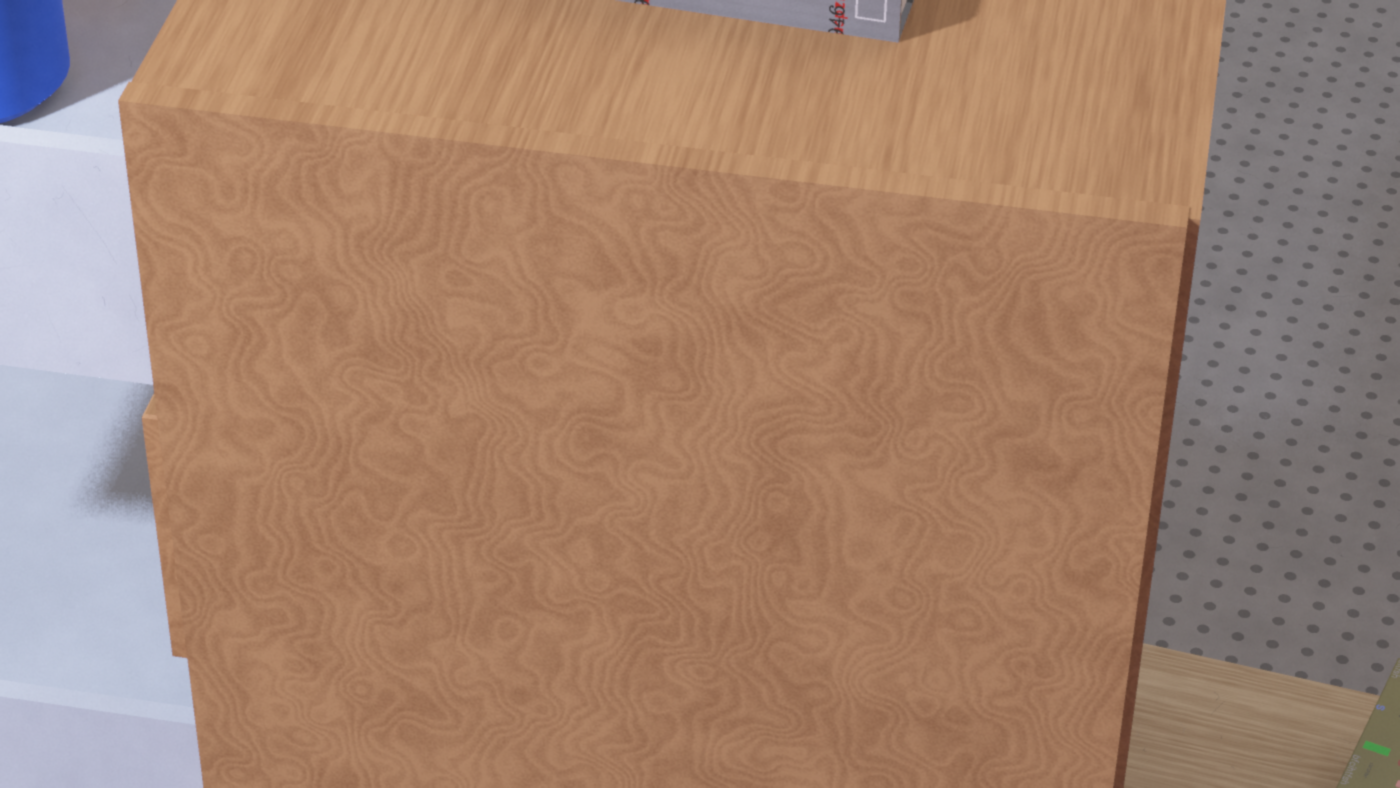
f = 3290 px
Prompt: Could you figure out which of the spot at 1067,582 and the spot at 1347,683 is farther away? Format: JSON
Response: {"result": "spot at 1347,683"}

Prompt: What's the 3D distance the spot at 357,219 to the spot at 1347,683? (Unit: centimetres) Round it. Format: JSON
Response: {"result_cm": 197}

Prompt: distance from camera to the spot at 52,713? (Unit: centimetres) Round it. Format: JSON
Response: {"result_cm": 117}

